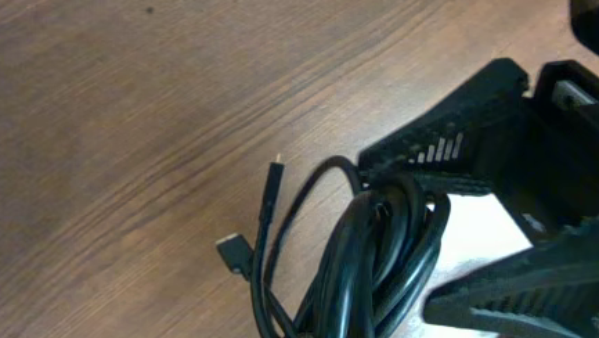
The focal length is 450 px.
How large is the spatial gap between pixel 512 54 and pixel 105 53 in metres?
0.39

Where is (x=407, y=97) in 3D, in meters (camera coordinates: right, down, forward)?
(0.103, -0.067, 0.424)

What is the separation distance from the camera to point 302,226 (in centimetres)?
37.7

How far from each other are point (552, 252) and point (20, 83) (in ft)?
1.11

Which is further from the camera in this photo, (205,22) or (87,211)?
(205,22)

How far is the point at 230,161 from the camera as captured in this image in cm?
36.2

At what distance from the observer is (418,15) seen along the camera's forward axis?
436 millimetres

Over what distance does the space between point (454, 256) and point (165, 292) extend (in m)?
0.27

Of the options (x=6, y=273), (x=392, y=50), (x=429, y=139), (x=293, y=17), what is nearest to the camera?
(x=429, y=139)

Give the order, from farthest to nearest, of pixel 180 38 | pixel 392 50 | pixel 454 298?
pixel 392 50
pixel 180 38
pixel 454 298

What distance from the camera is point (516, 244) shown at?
1.492 feet

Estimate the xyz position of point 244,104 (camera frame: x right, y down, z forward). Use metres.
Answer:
(-0.043, -0.051, 0.371)

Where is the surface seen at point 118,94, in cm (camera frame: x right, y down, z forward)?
(-13.0, -5.3, 34.1)

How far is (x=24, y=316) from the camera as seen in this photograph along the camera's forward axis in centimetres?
30.6

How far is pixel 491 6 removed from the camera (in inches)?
18.50

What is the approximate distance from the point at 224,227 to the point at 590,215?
10.19 inches

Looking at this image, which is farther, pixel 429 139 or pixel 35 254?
pixel 35 254

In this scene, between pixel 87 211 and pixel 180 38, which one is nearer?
pixel 87 211

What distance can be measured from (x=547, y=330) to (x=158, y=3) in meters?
0.34

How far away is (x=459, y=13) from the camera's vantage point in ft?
1.49

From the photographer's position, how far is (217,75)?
0.37m

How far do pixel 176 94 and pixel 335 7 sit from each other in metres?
0.16

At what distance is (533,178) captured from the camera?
7.49 inches
